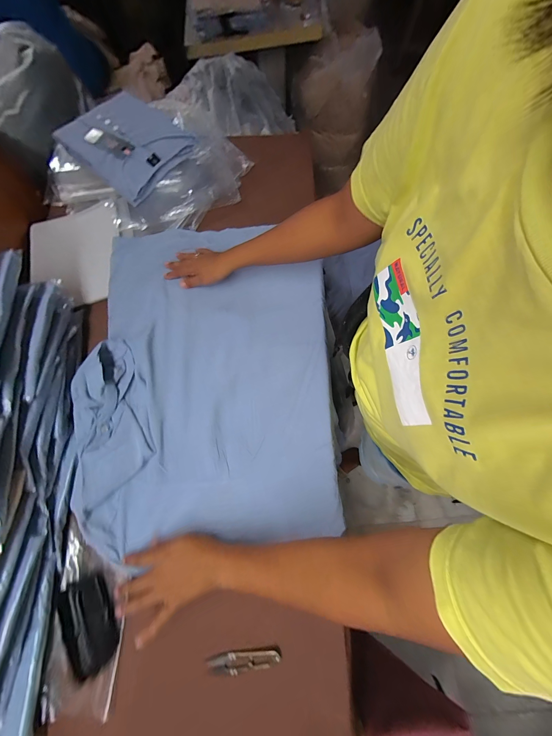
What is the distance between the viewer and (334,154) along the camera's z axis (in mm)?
1252

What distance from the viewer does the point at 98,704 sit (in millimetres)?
339

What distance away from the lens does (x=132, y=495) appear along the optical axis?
1.393 feet

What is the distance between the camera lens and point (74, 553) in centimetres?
40.7

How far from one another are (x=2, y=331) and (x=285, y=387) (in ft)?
1.38

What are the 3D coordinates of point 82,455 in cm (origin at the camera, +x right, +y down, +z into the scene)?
(-30.8, 14.0, 42.1)

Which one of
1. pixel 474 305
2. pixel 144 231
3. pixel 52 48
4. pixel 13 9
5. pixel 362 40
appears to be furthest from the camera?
pixel 13 9

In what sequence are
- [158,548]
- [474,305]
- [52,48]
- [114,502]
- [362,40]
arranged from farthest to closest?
[362,40] > [52,48] > [114,502] > [158,548] > [474,305]

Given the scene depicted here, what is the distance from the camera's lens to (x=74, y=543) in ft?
1.35

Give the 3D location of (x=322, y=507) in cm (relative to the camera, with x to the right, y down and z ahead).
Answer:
(7.2, 21.7, 41.2)

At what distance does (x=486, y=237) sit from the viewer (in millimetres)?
160

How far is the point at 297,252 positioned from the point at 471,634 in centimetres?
45.3

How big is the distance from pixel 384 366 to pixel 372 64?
1.41m

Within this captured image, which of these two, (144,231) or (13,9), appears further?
(13,9)

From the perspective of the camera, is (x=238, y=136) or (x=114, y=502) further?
(x=238, y=136)

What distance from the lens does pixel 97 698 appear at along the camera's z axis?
1.116ft

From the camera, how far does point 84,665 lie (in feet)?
1.13

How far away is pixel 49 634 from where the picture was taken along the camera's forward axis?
364 millimetres

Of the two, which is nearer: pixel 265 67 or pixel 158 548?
pixel 158 548

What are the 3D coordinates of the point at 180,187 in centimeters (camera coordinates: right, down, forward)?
(-22.7, -43.0, 63.0)

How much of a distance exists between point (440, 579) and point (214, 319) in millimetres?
473

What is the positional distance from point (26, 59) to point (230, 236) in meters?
0.68

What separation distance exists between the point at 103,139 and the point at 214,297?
0.47m
